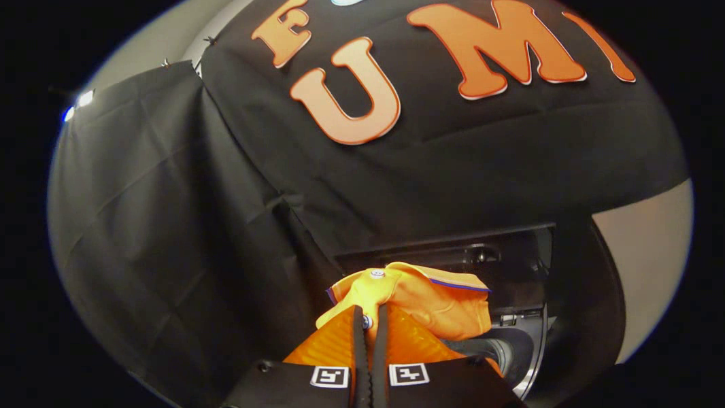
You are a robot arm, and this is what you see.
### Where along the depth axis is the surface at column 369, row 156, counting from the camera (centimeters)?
The camera is 63.1 cm from the surface at column 369, row 156.

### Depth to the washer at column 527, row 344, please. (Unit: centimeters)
It's about 22.8 cm away.

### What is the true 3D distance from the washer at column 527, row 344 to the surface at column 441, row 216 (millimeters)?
They're about 478 mm apart.

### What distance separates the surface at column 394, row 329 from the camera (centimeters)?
9.9 cm or so.

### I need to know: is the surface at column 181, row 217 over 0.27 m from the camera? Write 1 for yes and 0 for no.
1

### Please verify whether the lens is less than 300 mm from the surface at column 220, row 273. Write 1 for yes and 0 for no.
0

